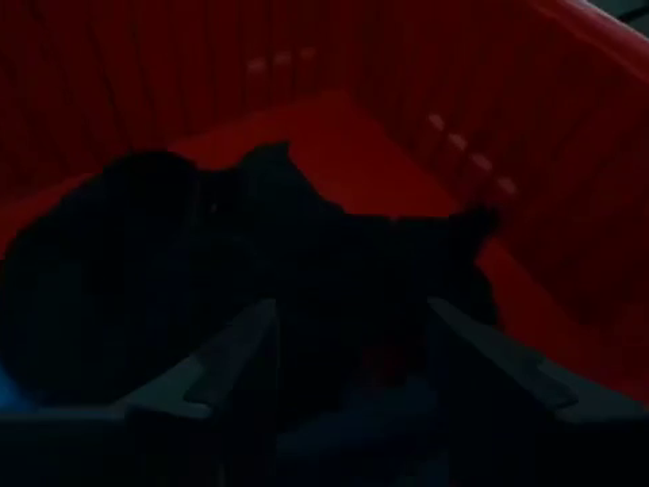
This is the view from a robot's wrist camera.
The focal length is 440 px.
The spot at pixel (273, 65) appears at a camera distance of 17.2 in.
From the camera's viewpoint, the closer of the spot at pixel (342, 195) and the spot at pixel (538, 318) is the spot at pixel (538, 318).
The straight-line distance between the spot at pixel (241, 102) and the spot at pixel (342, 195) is 5.6 in.
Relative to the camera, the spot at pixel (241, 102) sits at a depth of 17.7 in.
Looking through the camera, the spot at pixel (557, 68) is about 12.6 in away.
